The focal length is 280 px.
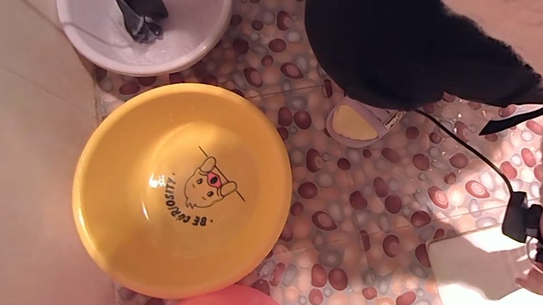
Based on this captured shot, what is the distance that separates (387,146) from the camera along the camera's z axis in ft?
1.773

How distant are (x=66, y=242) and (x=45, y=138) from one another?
0.151m

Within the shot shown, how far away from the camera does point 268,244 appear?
40.4 cm

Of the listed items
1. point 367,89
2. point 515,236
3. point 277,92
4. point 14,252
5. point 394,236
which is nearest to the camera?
point 367,89

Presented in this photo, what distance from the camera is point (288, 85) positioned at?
0.567m

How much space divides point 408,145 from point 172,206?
1.506 ft

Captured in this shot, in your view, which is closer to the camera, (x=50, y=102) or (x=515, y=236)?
(x=515, y=236)

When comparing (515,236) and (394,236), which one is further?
(394,236)

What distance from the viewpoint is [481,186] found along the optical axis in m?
0.523

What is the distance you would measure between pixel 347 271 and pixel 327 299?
0.058 meters

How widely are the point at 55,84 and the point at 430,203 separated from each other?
667mm

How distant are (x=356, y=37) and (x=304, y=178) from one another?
335mm

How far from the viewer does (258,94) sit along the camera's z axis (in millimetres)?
567

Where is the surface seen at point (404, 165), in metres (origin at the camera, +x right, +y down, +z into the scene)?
(0.256, 0.025, 0.530)

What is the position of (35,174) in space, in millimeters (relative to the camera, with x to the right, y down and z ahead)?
(-314, 29, 391)

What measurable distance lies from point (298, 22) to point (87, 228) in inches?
20.86

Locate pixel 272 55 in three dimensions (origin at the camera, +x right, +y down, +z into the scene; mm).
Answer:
(5, -198, 583)

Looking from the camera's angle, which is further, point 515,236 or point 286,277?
point 286,277

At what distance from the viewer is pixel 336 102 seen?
1.831 ft

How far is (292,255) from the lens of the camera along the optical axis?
1.634 ft

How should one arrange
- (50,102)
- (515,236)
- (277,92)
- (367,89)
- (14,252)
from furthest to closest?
(277,92) → (50,102) → (515,236) → (14,252) → (367,89)

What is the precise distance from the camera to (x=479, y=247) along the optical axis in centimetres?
50.4

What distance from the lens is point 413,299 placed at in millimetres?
480
